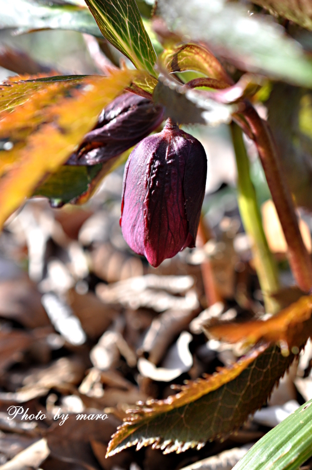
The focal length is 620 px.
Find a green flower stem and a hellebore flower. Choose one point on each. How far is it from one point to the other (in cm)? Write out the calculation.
Green flower stem: at (254, 223), depth ≈ 21.6 cm
Hellebore flower: at (163, 194), depth ≈ 15.8 cm
Gap in the image plane ≈ 3.3 cm
Depth gap = 21.6 − 15.8 = 5.8 cm
Total distance = √(gap in the image plane² + depth gap²) = √(3.3² + 5.8²) = 6.7 cm
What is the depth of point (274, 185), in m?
0.18
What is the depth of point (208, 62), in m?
0.17
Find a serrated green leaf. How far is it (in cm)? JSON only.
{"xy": [204, 406], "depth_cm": 17.2}
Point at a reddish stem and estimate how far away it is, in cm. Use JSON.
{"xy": [207, 269], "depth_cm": 25.2}
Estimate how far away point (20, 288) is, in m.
0.28
